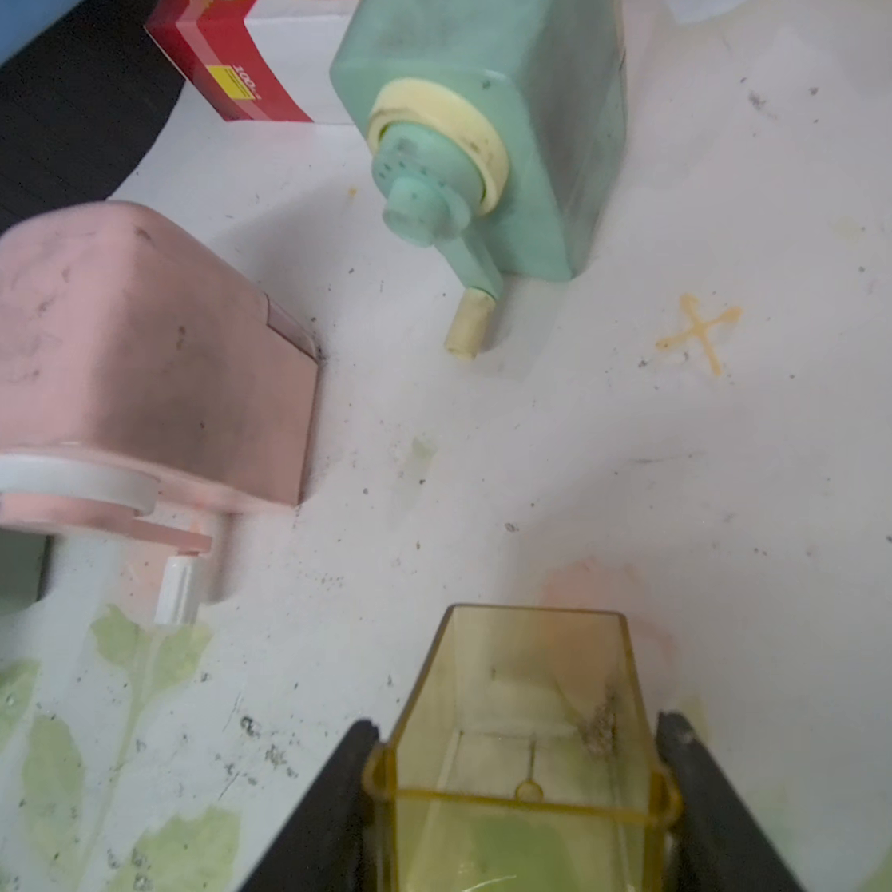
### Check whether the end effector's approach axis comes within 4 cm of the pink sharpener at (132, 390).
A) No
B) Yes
A

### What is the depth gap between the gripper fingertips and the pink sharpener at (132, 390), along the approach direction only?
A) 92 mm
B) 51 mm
B

